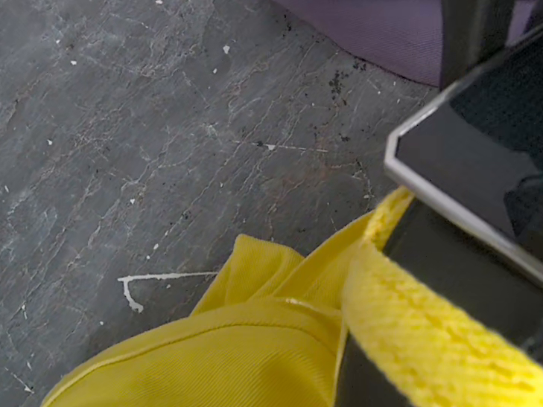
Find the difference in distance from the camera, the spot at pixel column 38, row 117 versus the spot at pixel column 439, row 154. 30.1 centimeters
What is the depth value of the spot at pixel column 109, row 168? 34.6 centimeters
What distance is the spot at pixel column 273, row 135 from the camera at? 31.7 centimeters
